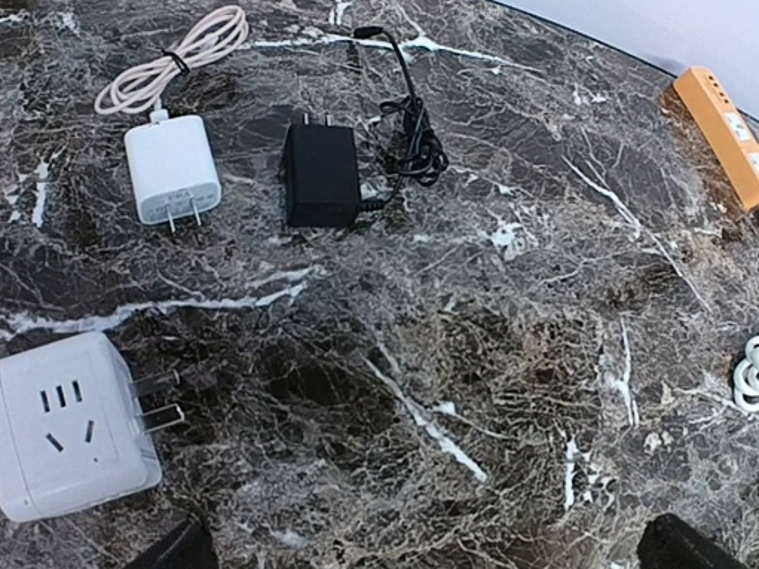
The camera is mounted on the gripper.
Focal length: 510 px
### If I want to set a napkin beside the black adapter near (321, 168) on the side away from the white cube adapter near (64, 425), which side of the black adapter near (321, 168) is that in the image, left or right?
Right.

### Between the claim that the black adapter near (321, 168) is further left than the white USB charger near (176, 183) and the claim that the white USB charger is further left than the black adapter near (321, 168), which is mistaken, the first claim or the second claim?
The first claim.

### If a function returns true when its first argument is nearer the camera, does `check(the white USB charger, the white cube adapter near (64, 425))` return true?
No.

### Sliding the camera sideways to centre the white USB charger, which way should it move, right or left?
Left.

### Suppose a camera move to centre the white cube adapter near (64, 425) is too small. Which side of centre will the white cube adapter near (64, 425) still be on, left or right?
Left.

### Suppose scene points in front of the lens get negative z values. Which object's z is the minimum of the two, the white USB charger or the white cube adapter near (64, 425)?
The white USB charger.

